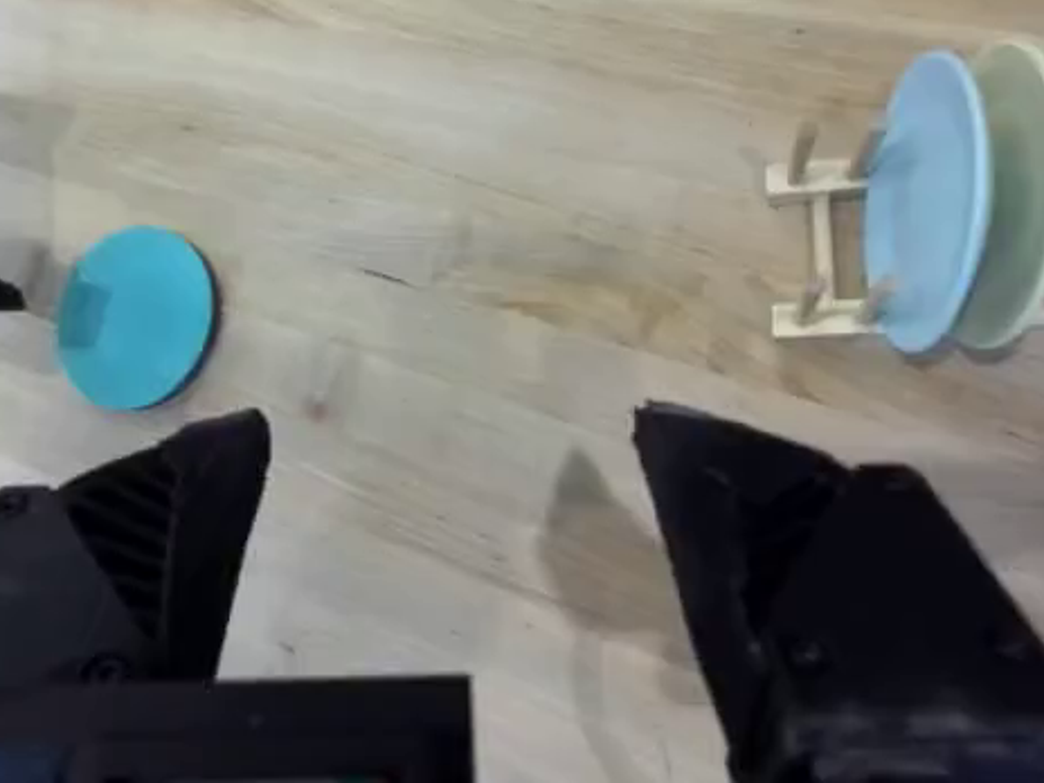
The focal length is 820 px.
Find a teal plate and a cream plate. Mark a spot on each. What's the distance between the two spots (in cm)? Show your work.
Teal plate: at (133, 316), depth ≈ 51.1 cm
Cream plate: at (1018, 176), depth ≈ 28.7 cm
Difference in the image plane ≈ 39.5 cm
Depth difference = 51.1 - 28.7 = 22.4 cm
Straight-line distance = √(difference in the image plane² + depth difference²) = √(39.5² + 22.4²) = 45.4 cm
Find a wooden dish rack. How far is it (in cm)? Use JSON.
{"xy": [822, 255], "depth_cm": 38.3}
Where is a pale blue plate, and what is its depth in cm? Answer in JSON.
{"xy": [925, 199], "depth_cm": 31.6}
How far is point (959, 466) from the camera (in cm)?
36.0
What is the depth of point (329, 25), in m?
0.50
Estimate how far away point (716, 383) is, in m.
0.40
